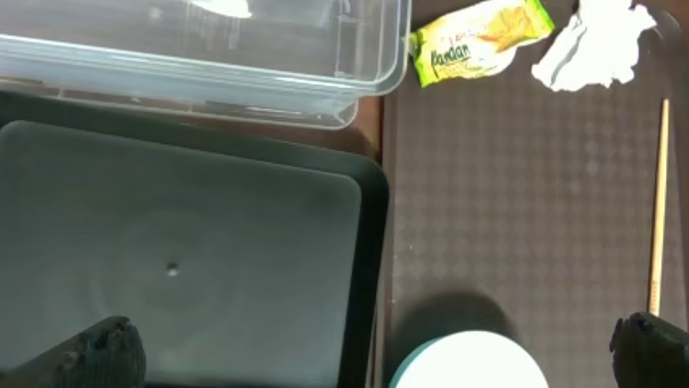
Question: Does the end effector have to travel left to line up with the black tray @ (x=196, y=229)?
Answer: Yes

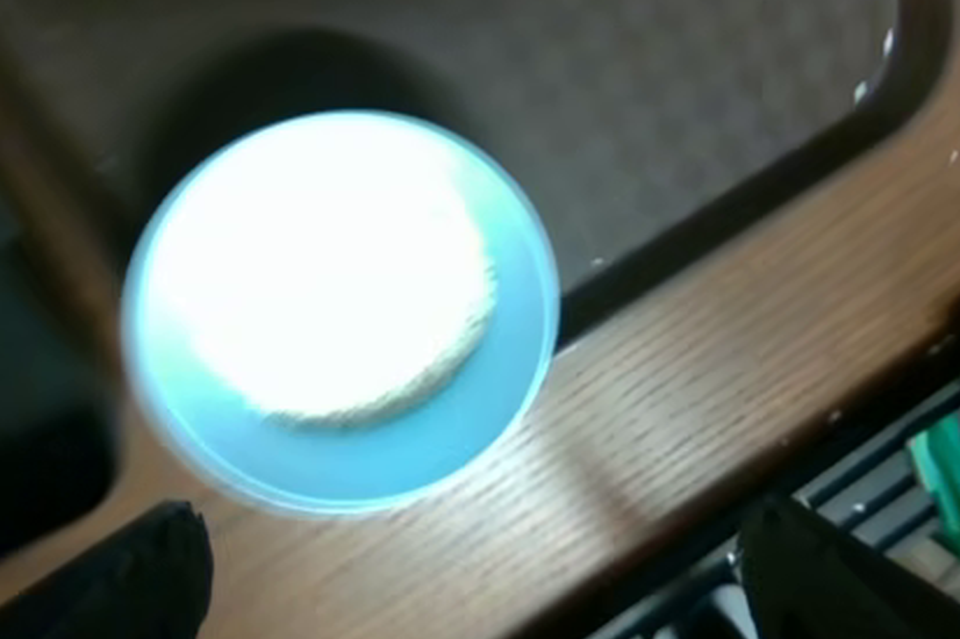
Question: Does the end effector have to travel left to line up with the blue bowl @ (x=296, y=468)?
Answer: Yes

